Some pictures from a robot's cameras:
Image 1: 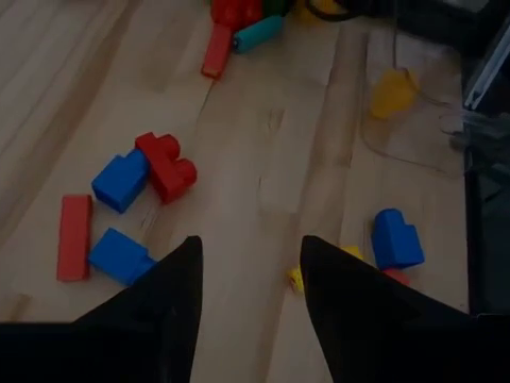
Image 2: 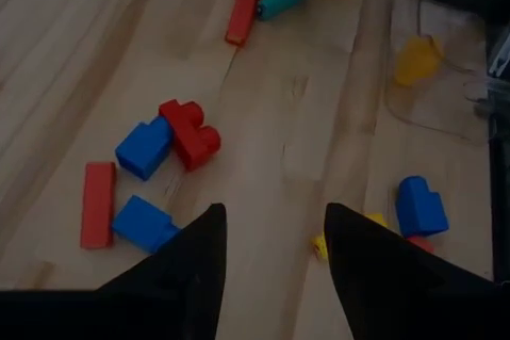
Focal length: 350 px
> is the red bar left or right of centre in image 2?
Left.
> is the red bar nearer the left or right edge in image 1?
Left.
